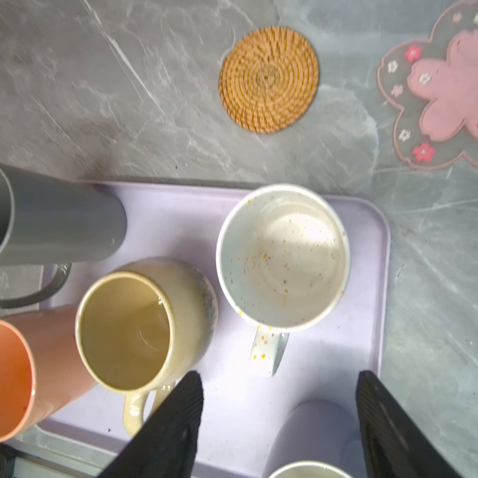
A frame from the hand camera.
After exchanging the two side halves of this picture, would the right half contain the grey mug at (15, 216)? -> yes
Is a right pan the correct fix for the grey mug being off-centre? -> no
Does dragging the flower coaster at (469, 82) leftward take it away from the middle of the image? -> no
